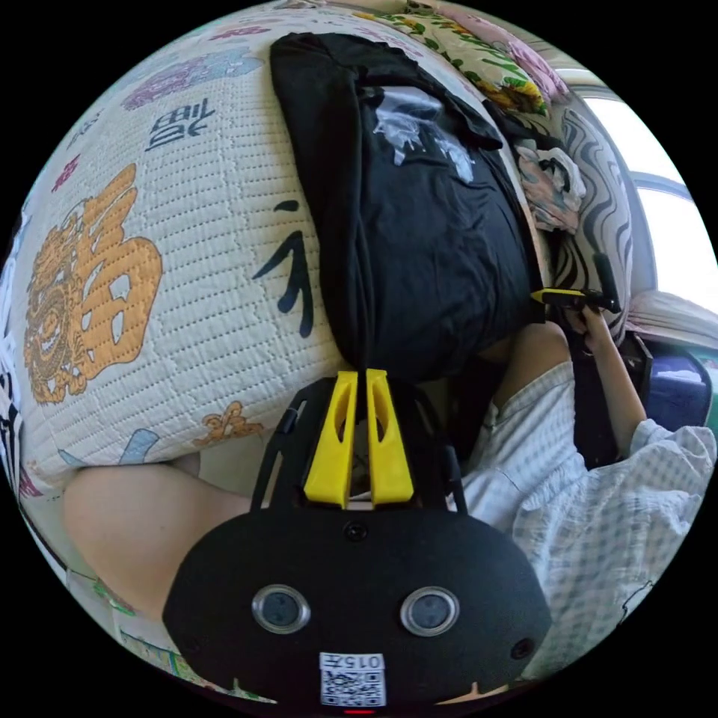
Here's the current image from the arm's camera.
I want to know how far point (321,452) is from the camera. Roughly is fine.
Approximately 3 inches.
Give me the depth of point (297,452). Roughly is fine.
Approximately 3 inches.
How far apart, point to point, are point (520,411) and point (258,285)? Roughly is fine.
Approximately 15 inches.
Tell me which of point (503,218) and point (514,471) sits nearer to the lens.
Point (514,471).
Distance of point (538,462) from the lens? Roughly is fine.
Approximately 8 inches.
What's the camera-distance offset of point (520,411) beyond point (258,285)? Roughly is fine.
Approximately 7 inches.
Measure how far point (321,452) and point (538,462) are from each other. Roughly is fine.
Approximately 12 inches.
